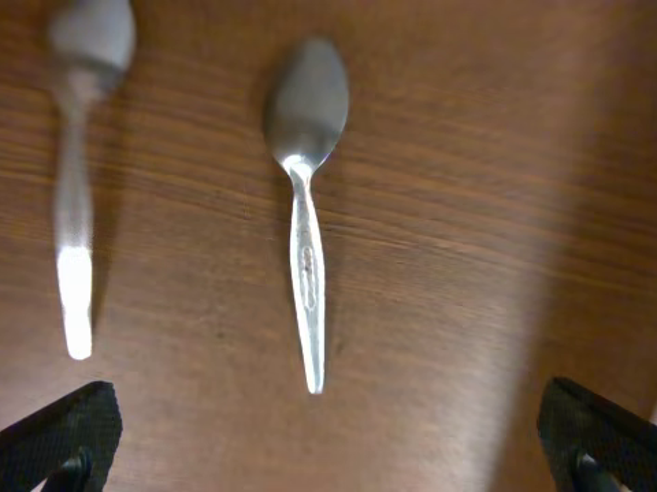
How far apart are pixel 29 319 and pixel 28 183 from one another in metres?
0.06

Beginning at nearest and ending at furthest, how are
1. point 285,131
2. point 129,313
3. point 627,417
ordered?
point 627,417 → point 285,131 → point 129,313

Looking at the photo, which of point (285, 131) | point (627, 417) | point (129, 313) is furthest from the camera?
point (129, 313)

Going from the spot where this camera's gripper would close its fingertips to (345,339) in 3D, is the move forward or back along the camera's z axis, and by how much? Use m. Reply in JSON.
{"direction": "forward", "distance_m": 0.081}

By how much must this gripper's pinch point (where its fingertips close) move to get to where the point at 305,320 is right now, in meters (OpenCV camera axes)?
(-0.009, -0.005, 0.075)

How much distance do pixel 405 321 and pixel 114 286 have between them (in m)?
0.11

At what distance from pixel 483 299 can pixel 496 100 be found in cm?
7.3

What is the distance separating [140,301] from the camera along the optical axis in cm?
17.3

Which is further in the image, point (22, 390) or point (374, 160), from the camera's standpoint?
point (22, 390)

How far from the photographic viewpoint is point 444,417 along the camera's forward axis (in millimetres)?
184

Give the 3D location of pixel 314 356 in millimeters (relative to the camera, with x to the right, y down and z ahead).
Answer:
(-6, 43, 175)

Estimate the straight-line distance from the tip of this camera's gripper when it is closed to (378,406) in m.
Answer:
0.10

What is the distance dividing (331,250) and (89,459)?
0.338 feet

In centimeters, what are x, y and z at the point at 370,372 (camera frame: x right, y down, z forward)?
(1.7, 5.1, 18.0)

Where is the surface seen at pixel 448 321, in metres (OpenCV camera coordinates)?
(0.047, 0.030, 0.173)

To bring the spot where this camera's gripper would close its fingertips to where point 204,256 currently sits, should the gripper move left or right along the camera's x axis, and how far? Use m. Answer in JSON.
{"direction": "left", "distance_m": 0.046}

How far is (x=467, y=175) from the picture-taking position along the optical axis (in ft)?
0.52

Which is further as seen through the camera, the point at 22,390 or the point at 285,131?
the point at 22,390

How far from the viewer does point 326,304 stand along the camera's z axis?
17.3 cm

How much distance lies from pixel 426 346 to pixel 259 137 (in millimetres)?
102

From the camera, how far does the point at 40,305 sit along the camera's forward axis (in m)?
0.17

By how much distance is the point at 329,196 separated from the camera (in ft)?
0.53

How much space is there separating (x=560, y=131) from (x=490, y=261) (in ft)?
0.17

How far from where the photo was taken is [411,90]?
0.15 metres

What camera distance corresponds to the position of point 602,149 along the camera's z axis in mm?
153

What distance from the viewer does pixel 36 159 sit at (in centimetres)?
16.1
